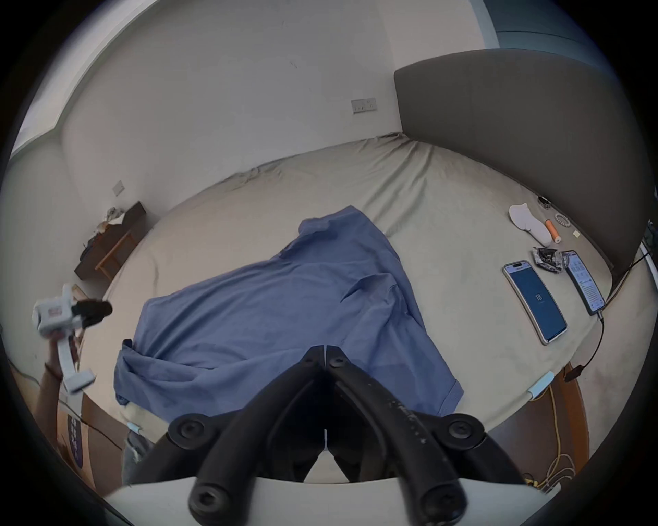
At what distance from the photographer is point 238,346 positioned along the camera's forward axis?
0.252 meters

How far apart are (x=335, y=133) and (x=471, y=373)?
1.439 meters

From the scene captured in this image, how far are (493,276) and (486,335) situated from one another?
0.112m

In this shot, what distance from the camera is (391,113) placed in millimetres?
1075

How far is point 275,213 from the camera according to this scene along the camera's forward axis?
56.8cm

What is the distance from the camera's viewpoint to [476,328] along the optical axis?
0.670ft

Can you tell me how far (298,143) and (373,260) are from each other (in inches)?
48.33

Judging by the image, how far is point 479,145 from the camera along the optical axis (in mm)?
535

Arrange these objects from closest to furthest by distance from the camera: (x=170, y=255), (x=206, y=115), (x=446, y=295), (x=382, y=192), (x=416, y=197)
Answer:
(x=446, y=295)
(x=416, y=197)
(x=382, y=192)
(x=170, y=255)
(x=206, y=115)

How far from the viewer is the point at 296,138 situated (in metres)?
1.151

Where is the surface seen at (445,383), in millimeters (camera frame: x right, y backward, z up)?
(124, -158, -128)

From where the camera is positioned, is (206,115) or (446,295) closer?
(446,295)

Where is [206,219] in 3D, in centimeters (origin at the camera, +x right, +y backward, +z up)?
(-53.3, -72.7, 19.2)

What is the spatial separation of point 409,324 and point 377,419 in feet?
0.632

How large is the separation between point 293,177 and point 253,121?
70.3cm

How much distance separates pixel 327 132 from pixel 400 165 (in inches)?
31.27

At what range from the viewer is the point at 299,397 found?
0.063 m

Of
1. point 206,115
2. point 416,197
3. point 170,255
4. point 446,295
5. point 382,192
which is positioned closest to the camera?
point 446,295

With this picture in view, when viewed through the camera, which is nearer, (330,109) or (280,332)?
(280,332)

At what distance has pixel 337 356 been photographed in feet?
0.299

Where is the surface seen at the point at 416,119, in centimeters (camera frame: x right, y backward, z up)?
(53.0, -89.5, 88.1)

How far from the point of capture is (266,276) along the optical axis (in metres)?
0.358

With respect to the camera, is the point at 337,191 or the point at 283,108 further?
the point at 283,108
